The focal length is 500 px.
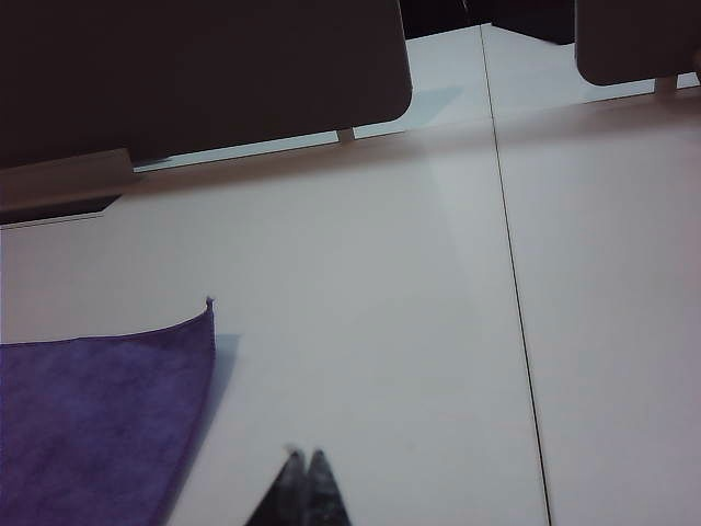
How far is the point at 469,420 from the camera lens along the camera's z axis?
0.266 metres

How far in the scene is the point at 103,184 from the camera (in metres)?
0.763

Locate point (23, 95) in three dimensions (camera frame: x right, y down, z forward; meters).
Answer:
(-0.487, -0.242, 0.728)

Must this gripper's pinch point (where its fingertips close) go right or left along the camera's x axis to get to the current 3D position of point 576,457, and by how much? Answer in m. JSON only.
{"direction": "right", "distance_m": 0.112}

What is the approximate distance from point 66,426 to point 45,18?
58.1 cm

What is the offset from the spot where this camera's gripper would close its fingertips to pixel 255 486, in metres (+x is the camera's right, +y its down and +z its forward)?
(-0.044, 0.079, 0.164)

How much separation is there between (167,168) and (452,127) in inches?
17.65

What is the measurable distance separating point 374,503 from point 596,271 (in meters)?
0.221

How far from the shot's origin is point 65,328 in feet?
1.442

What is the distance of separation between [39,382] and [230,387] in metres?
0.154

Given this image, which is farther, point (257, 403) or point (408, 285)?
point (408, 285)

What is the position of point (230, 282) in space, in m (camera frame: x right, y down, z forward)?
(-0.113, 0.018, 0.445)

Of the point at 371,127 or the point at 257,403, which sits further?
the point at 371,127

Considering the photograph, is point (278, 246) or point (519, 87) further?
point (519, 87)

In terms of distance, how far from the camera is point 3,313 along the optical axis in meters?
0.488

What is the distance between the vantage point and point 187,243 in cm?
53.3

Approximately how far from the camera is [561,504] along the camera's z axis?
21.8 cm

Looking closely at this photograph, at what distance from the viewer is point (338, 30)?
607mm

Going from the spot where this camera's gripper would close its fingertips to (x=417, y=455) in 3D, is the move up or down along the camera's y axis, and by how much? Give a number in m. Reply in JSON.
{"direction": "down", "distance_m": 0.062}

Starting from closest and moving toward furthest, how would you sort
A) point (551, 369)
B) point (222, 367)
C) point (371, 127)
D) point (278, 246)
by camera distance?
point (551, 369)
point (222, 367)
point (278, 246)
point (371, 127)

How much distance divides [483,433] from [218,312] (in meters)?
0.237

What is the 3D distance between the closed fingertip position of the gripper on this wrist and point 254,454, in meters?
0.201

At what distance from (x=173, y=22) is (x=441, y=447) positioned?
613 millimetres

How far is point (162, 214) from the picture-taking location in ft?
2.054

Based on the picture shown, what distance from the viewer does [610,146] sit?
0.513 m

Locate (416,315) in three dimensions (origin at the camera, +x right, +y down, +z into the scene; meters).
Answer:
(0.042, 0.038, 0.349)

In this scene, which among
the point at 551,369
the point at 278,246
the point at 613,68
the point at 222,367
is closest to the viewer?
the point at 551,369
